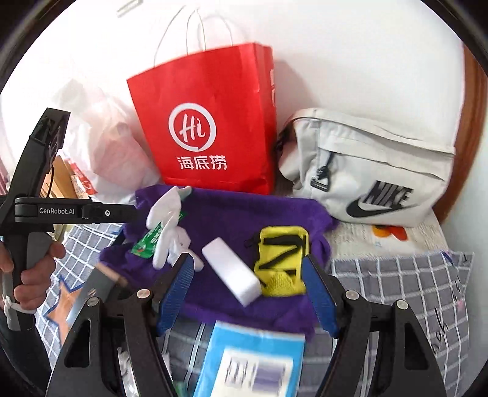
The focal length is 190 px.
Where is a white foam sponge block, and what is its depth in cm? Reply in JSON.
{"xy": [243, 283], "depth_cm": 19.1}
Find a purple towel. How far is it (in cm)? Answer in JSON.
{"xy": [234, 216], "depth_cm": 32.8}
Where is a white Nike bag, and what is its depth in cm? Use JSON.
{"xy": [373, 173], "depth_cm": 23.0}
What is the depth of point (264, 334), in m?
0.15
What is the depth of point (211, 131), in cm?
26.4
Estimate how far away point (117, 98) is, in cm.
34.7
